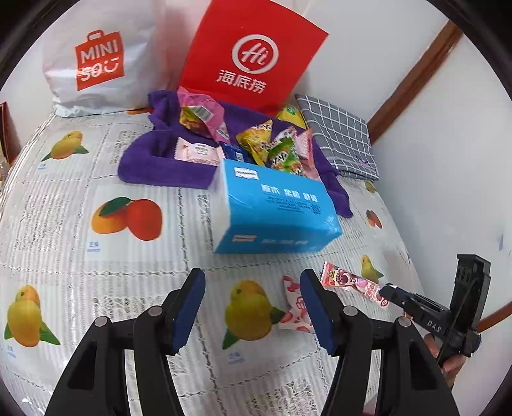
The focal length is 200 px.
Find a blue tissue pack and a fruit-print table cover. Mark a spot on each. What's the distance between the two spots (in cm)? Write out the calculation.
Blue tissue pack: pixel (264, 210), depth ≈ 18.8 cm
Fruit-print table cover: pixel (141, 253), depth ≈ 17.0 cm
Gap in the image plane ≈ 12.8 cm
Depth gap = 18.8 - 17.0 = 1.8 cm
Total distance = √(gap in the image plane² + depth gap²) = √(12.8² + 1.8²) = 12.9 cm
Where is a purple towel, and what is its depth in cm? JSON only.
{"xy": [148, 162], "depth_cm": 19.1}
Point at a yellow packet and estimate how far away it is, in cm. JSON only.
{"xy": [255, 139], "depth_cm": 27.6}
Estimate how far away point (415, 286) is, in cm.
36.9
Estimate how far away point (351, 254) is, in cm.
30.9
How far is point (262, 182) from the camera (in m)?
0.207
